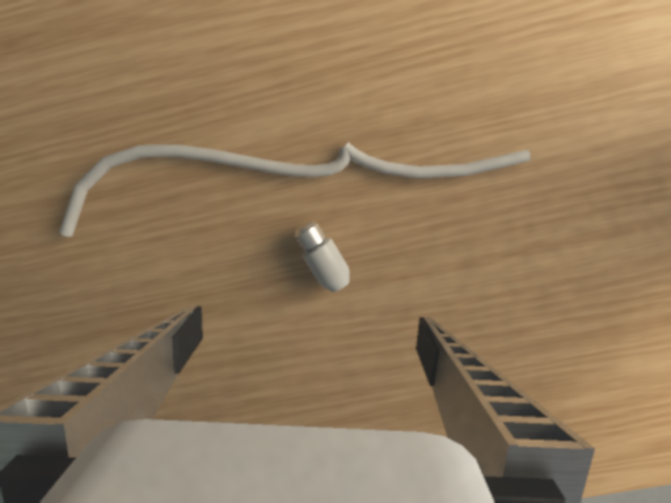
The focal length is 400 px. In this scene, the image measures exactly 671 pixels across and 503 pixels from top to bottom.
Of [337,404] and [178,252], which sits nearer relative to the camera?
[178,252]

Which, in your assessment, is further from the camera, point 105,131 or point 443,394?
point 105,131

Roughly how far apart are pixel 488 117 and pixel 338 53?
0.09 metres

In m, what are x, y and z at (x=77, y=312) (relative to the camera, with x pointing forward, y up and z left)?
(0.261, -0.039, 0.166)

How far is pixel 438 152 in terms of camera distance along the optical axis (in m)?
0.23

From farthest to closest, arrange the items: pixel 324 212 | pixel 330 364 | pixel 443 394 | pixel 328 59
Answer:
pixel 330 364 → pixel 324 212 → pixel 328 59 → pixel 443 394

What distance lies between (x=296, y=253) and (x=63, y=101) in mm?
156

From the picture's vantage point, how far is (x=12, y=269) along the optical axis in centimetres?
25.4

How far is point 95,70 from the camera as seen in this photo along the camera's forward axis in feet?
0.73

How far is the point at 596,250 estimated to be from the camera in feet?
0.80

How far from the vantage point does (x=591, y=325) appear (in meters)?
0.26

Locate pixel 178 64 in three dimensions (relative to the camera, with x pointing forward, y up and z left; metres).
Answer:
(0.220, 0.102, 0.085)

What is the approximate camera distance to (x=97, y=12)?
21.4cm

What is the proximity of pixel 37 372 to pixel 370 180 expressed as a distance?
10.12 inches

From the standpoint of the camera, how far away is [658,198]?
0.23 meters

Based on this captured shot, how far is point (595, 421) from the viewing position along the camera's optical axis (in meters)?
0.28

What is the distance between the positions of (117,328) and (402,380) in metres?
0.19
